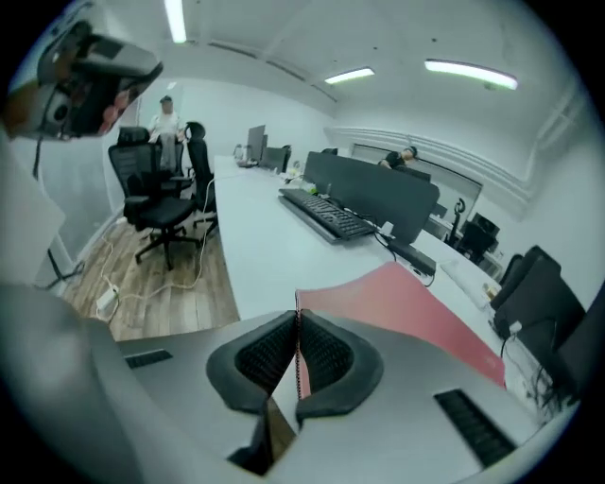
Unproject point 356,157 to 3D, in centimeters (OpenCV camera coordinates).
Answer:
(175.8, -252.5, 390.9)

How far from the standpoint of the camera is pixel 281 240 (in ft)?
1.164

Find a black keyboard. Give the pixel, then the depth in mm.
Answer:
(326, 216), 443 mm

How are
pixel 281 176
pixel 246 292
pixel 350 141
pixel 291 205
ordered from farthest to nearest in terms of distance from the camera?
pixel 350 141 → pixel 281 176 → pixel 291 205 → pixel 246 292

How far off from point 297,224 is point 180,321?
0.983m

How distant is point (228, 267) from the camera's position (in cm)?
24.4

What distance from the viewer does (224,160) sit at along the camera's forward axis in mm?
1738

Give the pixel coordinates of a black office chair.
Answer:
(162, 203)

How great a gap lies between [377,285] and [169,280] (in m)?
1.376

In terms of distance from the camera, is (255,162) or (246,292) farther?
(255,162)

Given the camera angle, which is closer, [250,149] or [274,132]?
[250,149]

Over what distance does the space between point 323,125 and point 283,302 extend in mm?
5151

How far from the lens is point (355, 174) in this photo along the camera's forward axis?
2.049 ft

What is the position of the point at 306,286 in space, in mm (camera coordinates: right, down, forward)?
(12, 87, 248)

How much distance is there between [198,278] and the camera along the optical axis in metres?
0.993

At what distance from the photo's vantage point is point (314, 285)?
0.836ft

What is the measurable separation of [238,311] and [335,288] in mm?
169

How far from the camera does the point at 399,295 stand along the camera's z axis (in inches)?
9.95

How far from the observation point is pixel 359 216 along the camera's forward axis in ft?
2.102

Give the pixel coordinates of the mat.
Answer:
[416, 313]
